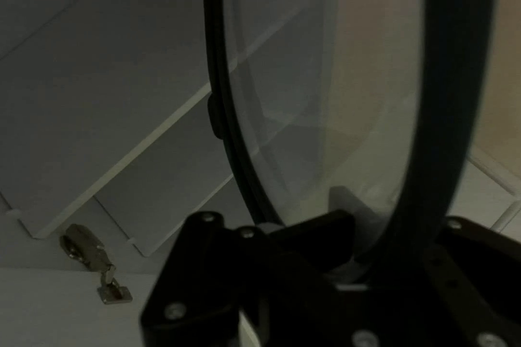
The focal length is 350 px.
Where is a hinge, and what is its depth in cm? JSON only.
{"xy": [89, 248], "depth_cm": 40.0}
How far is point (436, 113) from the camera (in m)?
0.077
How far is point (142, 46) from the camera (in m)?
0.428
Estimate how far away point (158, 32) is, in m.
0.433
